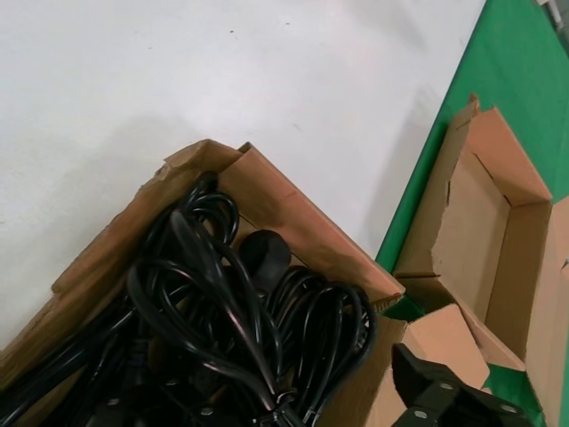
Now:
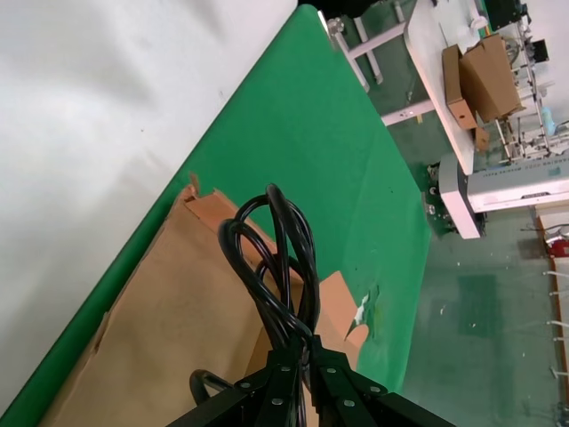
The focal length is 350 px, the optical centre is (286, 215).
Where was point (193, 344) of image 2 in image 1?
[465, 235]
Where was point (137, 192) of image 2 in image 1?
[424, 113]
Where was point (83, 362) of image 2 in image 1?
[432, 215]
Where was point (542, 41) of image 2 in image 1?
out of view
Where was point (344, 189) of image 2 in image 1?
[549, 134]
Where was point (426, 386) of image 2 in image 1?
out of view
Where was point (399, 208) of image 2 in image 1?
out of view
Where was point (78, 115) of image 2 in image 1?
[391, 53]
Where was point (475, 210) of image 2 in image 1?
out of view
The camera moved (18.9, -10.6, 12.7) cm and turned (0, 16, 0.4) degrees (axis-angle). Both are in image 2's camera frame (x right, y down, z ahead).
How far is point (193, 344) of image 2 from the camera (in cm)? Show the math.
Match in image 1: (465, 235)
Lens distortion: small
With the camera's turn undone = (465, 235) rotated by (0, -16, -0.4) degrees = (355, 232)
Disparity in x = 355 - 193 = 162 px
Pixels from centre = 355 - 286 = 69 px
Depth = (focal length · move right - pixels from centre · move ahead) / disparity = (350 · 18.9 - 69 · 12.7) / 162 = (6615 - 876.3) / 162 = 5738.7 / 162 = 35.4 cm
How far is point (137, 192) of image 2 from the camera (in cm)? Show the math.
Match in image 1: (424, 113)
Lens distortion: small
With the camera's turn undone = (424, 113) rotated by (0, -16, -0.4) degrees = (319, 119)
Disparity in x = 319 - 137 = 182 px
Pixels from centre = 319 - 286 = 33 px
Depth = (focal length · move right - pixels from centre · move ahead) / disparity = (350 · 18.9 - 33 · 12.7) / 182 = (6615 - 419.1) / 182 = 6195.9 / 182 = 34.0 cm
